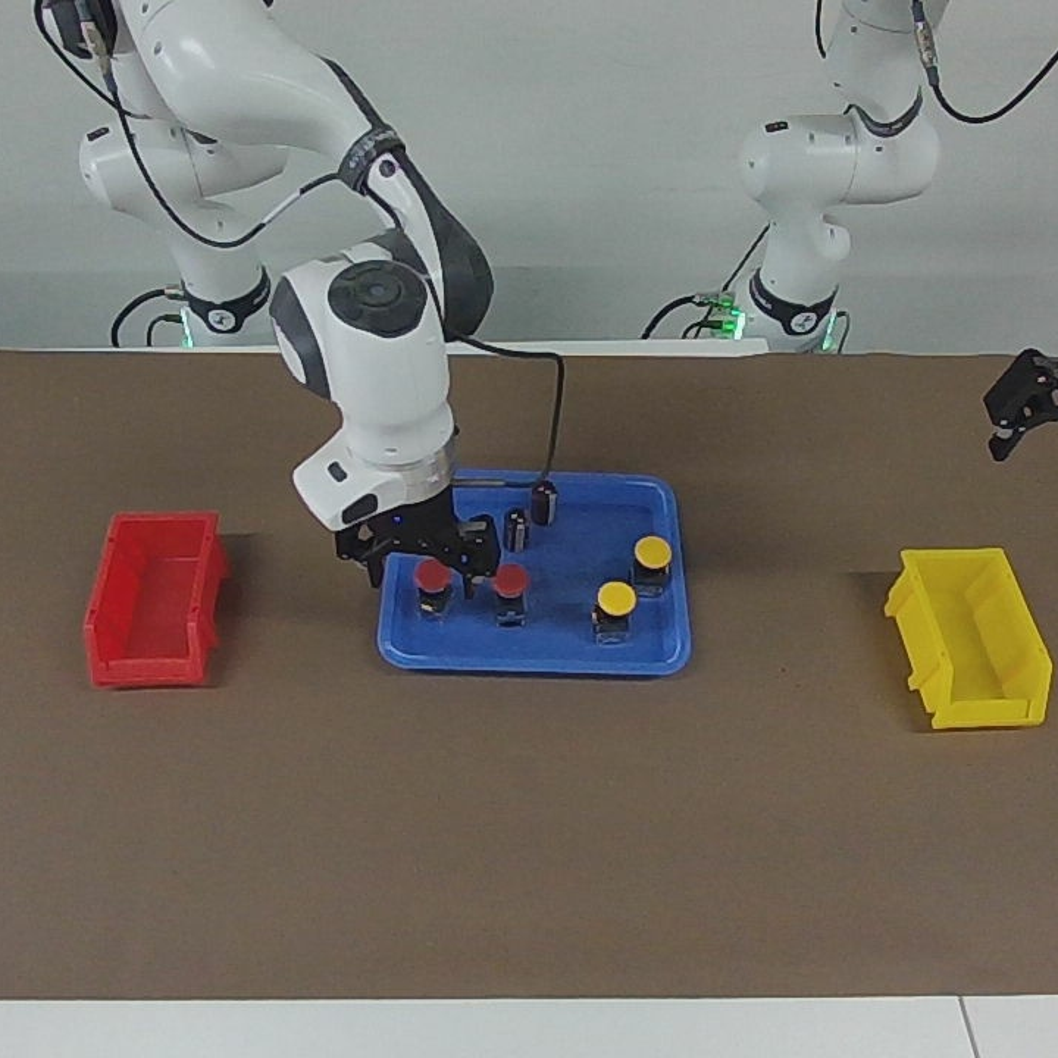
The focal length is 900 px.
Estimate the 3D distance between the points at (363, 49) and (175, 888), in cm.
132.7
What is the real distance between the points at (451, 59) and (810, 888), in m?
1.387
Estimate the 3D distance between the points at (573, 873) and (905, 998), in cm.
30.4
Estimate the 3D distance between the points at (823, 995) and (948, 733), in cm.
29.7
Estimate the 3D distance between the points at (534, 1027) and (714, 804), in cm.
26.5
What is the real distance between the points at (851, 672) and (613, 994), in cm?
41.6
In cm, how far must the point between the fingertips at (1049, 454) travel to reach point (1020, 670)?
29.1
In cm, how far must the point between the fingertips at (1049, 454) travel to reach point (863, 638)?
30.5
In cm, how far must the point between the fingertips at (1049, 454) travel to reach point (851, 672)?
31.6
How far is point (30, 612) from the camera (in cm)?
99.3
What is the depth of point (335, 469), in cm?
71.4
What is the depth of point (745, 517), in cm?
108.8
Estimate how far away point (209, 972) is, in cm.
78.9
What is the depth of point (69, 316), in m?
1.949
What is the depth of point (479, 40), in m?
1.510
